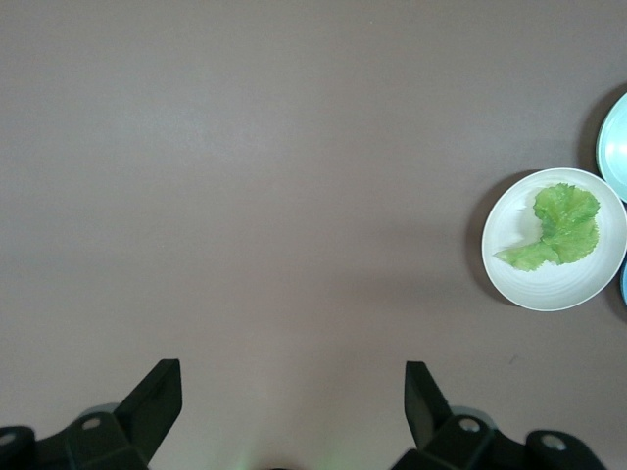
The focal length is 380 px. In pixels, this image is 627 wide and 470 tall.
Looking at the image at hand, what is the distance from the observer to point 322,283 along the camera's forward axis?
626 millimetres

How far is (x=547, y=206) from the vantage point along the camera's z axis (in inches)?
23.15

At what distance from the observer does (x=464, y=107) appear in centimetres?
57.5

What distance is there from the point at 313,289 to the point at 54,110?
0.493 metres

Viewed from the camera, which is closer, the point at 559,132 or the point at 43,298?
the point at 559,132

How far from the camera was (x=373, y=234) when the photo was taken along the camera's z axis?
0.610 m

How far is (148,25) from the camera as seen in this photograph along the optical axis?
0.559 m

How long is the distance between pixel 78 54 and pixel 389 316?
2.081ft

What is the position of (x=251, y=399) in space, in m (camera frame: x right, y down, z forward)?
(-0.115, 0.281, 0.664)

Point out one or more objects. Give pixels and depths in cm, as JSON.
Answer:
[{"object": "lettuce", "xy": [559, 225], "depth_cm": 59.1}]

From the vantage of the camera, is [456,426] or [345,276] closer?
[456,426]

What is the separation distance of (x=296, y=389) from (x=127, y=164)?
0.465 m

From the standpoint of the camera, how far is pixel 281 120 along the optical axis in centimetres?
58.1

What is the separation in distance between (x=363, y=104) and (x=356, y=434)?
1.844 feet

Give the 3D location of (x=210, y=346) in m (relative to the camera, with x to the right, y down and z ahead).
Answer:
(-0.182, 0.183, 0.648)

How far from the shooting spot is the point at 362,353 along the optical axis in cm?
64.7

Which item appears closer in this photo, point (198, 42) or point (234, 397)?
point (198, 42)

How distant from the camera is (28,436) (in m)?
0.098
